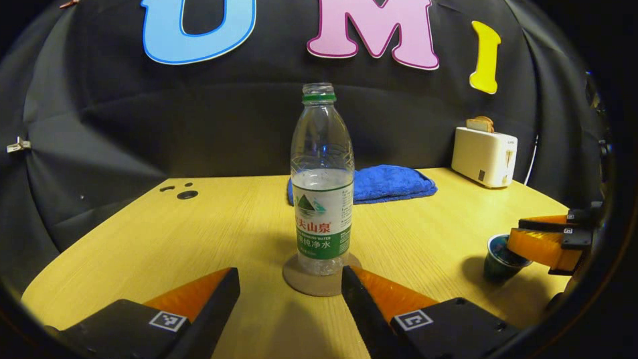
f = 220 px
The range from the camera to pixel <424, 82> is 45.7 cm.
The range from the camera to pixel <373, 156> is 56.0 cm.
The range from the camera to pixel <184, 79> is 35.3 cm.
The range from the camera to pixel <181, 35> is 28.9 cm.
